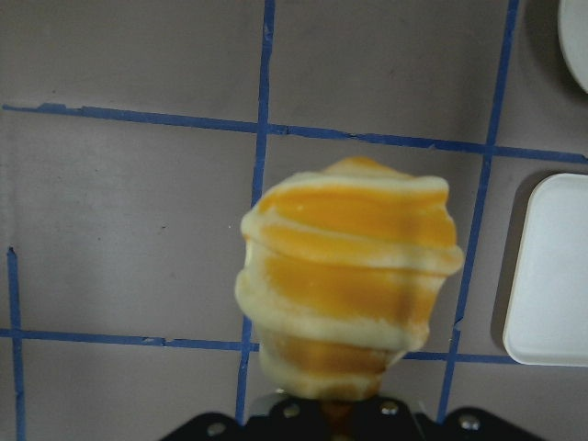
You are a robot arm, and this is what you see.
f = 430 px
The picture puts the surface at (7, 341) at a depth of 457 mm.
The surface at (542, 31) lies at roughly 424 mm from the camera.
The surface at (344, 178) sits 113 mm from the camera.
